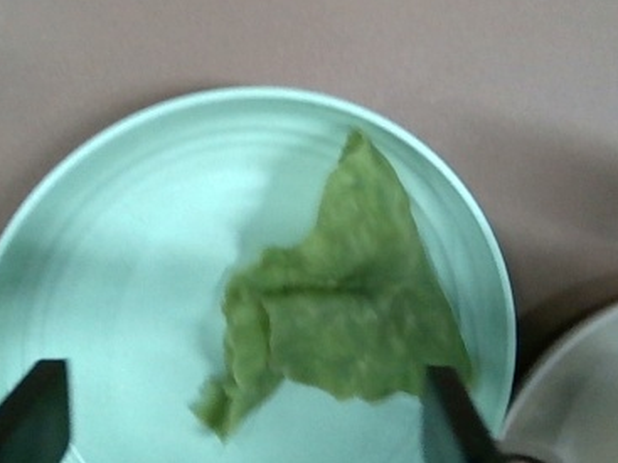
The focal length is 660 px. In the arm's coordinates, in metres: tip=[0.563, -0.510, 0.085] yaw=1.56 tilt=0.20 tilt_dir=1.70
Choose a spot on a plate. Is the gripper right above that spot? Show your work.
Plate: pixel (105, 273)
Where the gripper would land: (220, 314)
Error right in the picture ≈ -0.040 m
Error up in the picture ≈ 0.017 m
Picture right, in the arm's axes = (cos(yaw), sin(yaw)) = (cos(1.56), sin(1.56)) = (0.011, 1.000)
Picture up, in the arm's axes = (-sin(yaw), cos(yaw)) = (-1.000, 0.011)
Move = error right · picture right + error up · picture up = -0.040 · (0.011, 1.000) + 0.017 · (-1.000, 0.011) = (-0.017, -0.040) m
Target = tip + move = (0.563, -0.510) + (-0.017, -0.040) = (0.546, -0.550) m
Length of the move = √((-0.017)² + (-0.040)²) = 0.043 m
Lined up (within 0.02 m)? 0.043 ≥ 0.02, so no
